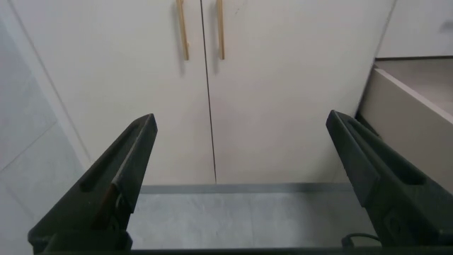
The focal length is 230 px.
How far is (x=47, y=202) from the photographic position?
605 millimetres

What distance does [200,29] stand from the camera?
1.686 feet

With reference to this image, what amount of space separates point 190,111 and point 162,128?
0.103 m

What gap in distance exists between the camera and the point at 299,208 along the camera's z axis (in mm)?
876

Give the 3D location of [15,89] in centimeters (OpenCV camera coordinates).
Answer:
(-47.8, -9.2, 52.0)

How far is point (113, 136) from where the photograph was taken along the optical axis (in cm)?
68.3

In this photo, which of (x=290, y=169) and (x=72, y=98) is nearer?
(x=72, y=98)

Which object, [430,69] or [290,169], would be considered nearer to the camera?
[430,69]

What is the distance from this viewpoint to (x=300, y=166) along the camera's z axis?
2.609 feet

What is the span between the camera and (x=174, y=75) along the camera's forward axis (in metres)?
0.580

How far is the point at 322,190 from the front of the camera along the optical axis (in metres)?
0.930

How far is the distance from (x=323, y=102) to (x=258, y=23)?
288mm

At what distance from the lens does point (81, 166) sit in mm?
748

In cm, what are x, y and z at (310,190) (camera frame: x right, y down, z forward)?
(35.0, 24.8, 93.2)

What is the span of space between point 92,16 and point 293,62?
0.468m

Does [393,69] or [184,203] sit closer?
[393,69]

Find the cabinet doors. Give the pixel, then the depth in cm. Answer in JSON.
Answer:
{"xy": [283, 86], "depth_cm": 60.7}

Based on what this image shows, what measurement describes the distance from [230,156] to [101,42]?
1.559 feet
